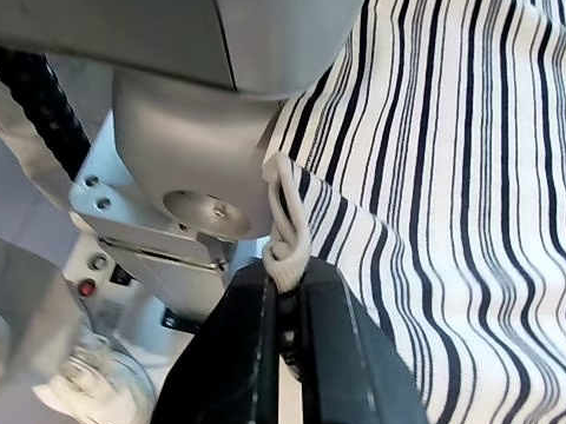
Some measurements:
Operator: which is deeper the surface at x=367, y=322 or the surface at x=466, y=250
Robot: I'd go with the surface at x=466, y=250.
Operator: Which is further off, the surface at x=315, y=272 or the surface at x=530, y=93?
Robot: The surface at x=530, y=93 is deeper.
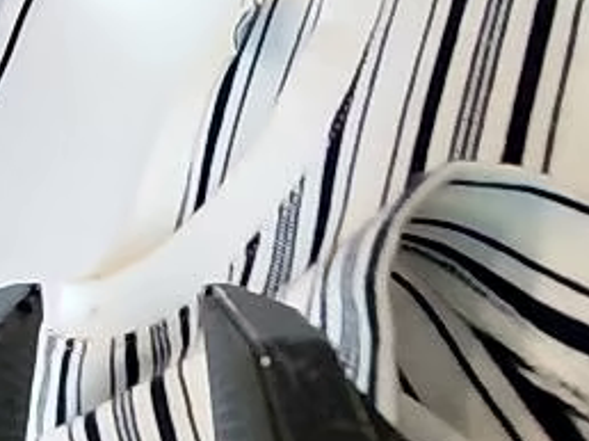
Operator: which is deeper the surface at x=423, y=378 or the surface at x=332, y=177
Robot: I'd go with the surface at x=332, y=177.
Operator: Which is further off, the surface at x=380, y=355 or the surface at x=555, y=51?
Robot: The surface at x=555, y=51 is deeper.
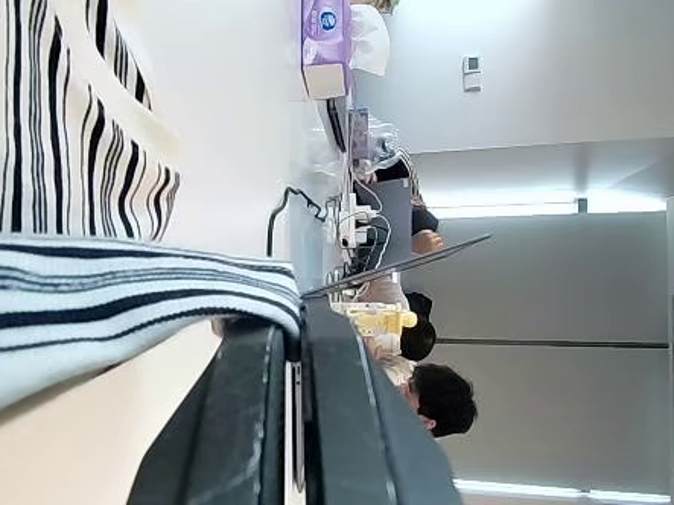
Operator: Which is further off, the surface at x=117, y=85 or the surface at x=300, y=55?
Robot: The surface at x=300, y=55 is deeper.
